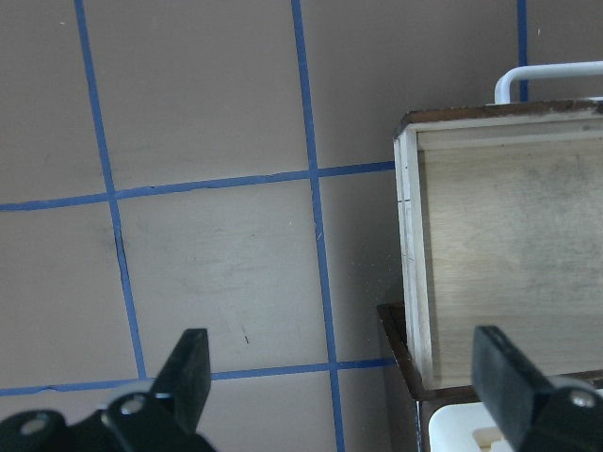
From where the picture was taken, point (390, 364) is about fifty-three centimetres away.
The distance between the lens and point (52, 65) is fifty centimetres.
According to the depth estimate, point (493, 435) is twenty-eight centimetres from the camera.
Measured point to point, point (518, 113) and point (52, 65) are forty-nine centimetres apart.
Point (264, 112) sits fifty centimetres from the camera.
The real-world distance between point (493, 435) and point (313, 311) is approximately twenty-eight centimetres.
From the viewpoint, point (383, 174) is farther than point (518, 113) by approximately eighteen centimetres.
